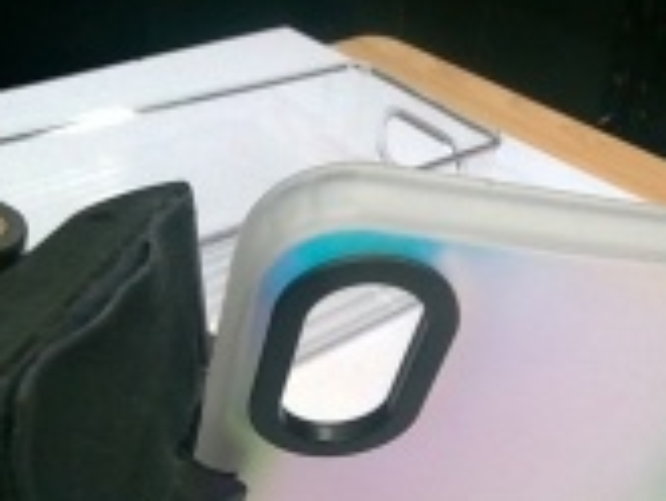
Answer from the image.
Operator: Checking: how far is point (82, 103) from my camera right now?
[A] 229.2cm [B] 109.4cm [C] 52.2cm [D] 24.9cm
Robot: [C] 52.2cm
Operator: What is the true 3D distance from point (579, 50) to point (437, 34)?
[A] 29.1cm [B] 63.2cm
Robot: [A] 29.1cm
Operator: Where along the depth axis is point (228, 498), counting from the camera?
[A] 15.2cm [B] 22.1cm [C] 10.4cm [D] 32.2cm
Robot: [C] 10.4cm
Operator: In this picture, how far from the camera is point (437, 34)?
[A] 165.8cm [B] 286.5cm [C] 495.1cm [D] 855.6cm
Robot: [A] 165.8cm
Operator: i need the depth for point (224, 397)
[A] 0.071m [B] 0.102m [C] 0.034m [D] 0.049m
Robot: [B] 0.102m
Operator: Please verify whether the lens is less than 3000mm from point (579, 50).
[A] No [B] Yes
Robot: [B] Yes
